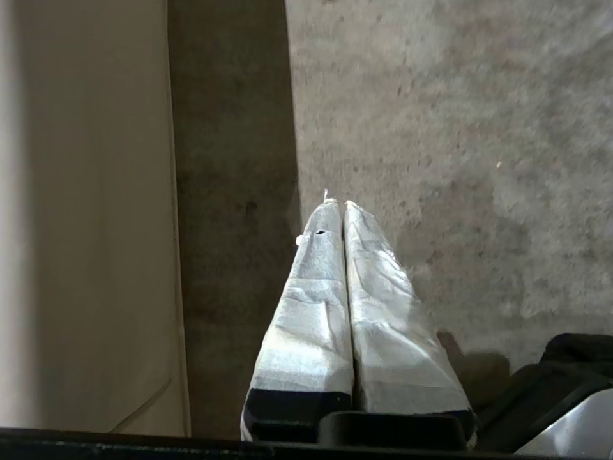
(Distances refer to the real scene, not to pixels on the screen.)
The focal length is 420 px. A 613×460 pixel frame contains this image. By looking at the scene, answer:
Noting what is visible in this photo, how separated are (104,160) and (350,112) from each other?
40.9 centimetres

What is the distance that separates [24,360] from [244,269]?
41.5 centimetres

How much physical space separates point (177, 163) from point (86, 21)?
35.4cm

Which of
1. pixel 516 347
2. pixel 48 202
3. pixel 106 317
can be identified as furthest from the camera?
pixel 516 347

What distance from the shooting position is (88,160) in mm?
241

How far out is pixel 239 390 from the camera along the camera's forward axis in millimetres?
588

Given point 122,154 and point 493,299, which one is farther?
point 493,299

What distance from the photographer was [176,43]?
24.14 inches

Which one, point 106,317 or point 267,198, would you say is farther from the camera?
point 267,198

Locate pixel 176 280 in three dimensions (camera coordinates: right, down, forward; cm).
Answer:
(-13.3, 5.2, 42.0)

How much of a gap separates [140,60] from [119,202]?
141 mm

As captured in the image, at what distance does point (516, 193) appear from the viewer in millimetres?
586

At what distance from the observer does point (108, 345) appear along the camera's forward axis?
0.838 ft

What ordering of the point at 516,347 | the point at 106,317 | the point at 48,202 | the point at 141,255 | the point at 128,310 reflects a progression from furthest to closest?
the point at 516,347
the point at 141,255
the point at 128,310
the point at 106,317
the point at 48,202

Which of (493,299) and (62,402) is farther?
(493,299)

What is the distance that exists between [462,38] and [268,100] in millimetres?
294

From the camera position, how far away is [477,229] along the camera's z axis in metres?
0.586

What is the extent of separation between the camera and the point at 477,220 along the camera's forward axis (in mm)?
586

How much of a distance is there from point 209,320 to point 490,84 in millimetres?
527

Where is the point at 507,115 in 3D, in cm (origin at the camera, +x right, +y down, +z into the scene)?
(28.6, -16.3, 59.1)

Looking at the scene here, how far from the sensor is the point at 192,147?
60.5 cm

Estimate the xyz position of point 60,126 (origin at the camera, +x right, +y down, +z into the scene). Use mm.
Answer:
(-130, -55, 215)

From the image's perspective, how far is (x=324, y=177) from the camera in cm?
59.7
